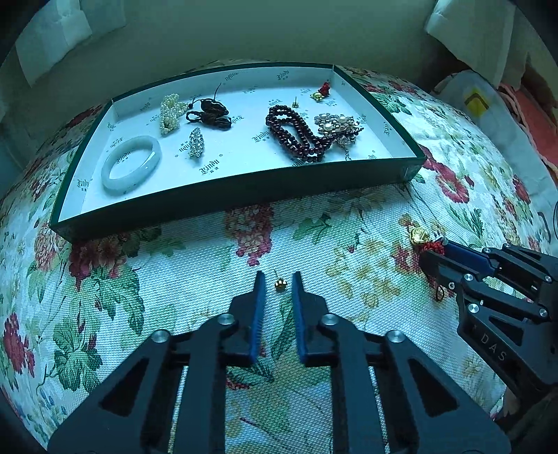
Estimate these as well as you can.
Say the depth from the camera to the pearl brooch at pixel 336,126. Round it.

20 centimeters.

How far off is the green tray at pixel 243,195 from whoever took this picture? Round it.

14 centimeters.

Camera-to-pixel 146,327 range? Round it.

11 centimeters.

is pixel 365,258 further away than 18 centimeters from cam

No.

